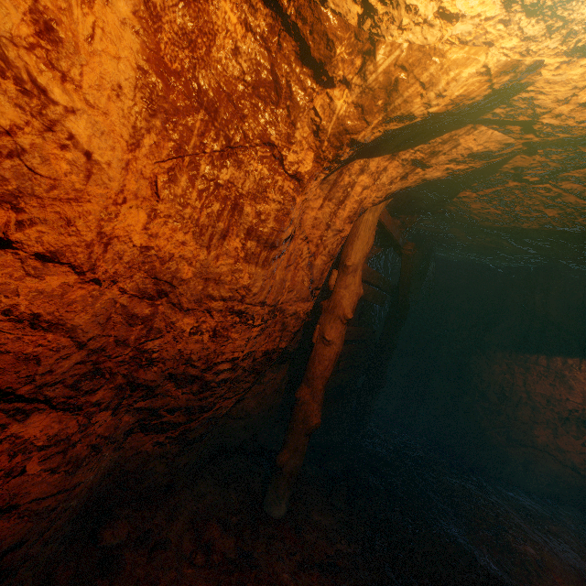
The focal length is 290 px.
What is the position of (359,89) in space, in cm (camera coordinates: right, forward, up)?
(47, 209, 145)

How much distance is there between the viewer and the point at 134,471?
305cm

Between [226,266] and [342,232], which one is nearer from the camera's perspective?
[226,266]

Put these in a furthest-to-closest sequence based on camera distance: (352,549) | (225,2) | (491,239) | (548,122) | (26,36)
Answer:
(491,239), (352,549), (548,122), (225,2), (26,36)

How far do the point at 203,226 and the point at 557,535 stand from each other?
764cm

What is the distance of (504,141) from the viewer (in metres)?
2.58

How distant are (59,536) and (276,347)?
248cm

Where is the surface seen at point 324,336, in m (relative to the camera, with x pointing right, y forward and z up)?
(0.38, 3.48, -0.52)

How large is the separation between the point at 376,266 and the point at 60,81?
20.0 feet

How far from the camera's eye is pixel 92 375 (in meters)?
2.18

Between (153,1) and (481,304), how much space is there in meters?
7.93

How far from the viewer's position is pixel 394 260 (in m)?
7.62

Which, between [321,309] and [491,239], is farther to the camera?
[491,239]

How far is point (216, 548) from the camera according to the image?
2.91 m

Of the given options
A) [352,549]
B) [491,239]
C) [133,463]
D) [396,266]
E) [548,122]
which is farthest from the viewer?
[396,266]

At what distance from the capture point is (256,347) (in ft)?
11.1

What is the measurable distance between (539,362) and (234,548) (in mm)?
6861

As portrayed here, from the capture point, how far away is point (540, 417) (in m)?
6.34

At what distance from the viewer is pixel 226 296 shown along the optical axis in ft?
9.05

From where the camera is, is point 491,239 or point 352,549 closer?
point 352,549

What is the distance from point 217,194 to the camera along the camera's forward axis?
2383 mm

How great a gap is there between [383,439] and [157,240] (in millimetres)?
6595

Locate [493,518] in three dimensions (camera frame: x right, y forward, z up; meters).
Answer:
(3.20, 4.69, -3.61)
